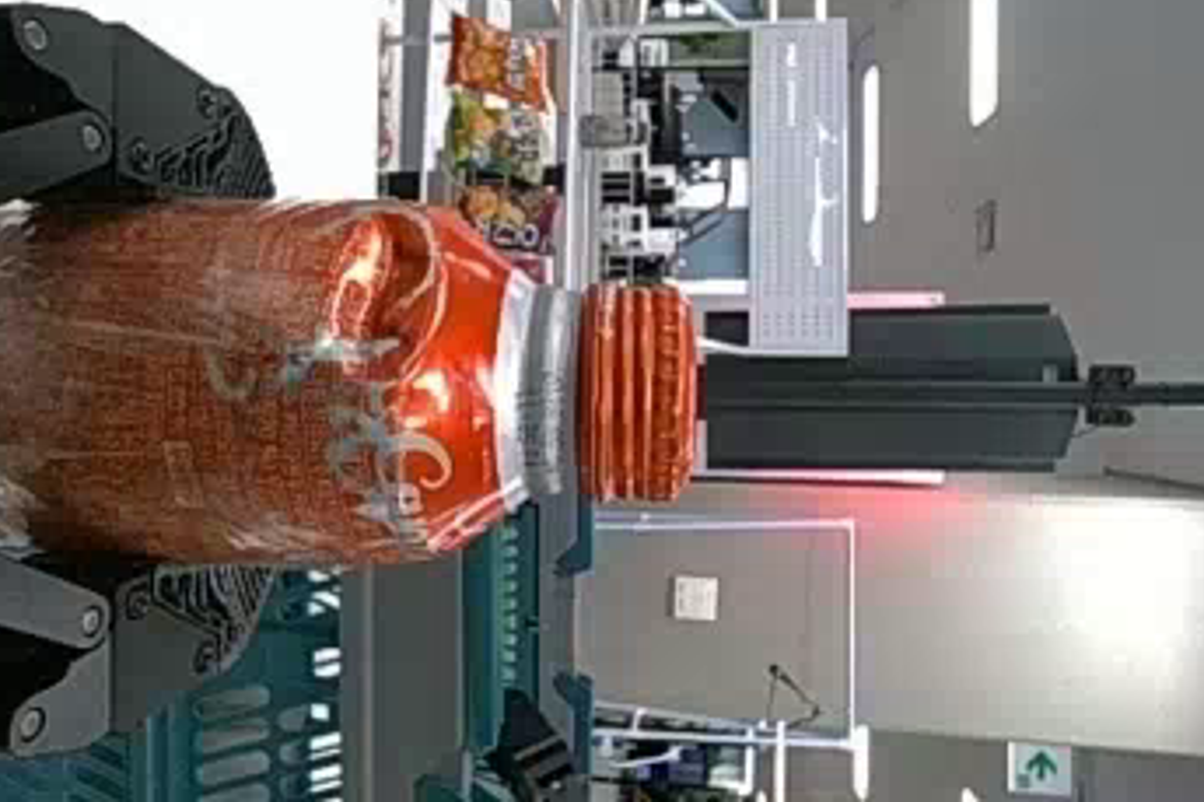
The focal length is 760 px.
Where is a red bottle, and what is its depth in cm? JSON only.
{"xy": [215, 383], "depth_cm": 12.7}
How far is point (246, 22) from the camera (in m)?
0.561
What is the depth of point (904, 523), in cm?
216.0
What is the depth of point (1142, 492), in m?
2.187
